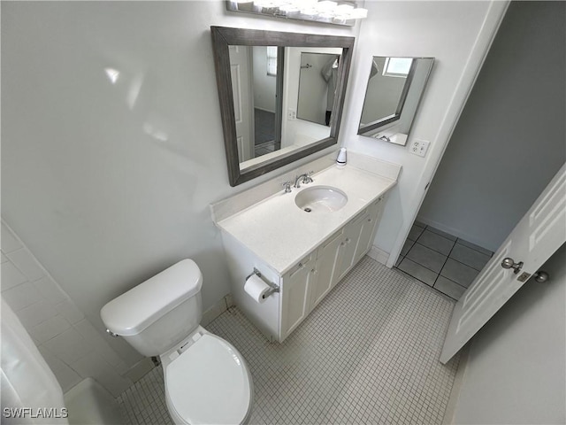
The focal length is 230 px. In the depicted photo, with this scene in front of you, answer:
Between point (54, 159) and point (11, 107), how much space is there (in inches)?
6.4

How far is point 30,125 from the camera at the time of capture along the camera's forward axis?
2.24 ft

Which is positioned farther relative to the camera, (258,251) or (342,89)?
(342,89)

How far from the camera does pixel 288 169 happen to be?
5.31ft

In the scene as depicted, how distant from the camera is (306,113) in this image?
163 centimetres

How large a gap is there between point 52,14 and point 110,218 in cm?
65

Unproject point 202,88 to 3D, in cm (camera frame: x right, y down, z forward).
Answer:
(-35, -53, 99)

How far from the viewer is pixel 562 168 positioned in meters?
1.07

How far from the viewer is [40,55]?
64cm

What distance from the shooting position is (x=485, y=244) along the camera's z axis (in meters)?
2.40

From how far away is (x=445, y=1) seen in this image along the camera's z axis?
4.08 feet

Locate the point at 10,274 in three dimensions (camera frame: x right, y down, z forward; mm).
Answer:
(-933, 213, 785)

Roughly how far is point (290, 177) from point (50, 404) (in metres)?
1.46

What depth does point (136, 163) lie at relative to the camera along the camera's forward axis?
93 cm

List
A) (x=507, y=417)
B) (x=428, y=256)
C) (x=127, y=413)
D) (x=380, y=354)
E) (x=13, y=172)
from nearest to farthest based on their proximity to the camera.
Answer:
(x=13, y=172) → (x=507, y=417) → (x=127, y=413) → (x=380, y=354) → (x=428, y=256)

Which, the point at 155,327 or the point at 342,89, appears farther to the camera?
the point at 342,89

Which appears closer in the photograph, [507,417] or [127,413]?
[507,417]

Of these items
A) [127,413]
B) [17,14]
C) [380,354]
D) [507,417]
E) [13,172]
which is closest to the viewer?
[17,14]

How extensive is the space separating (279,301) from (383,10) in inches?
73.0

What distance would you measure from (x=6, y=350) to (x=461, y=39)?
88.2 inches

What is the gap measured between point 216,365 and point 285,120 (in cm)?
143

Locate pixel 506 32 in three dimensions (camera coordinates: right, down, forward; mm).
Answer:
(1671, -1347, 1719)

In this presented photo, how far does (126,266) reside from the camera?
1079 mm
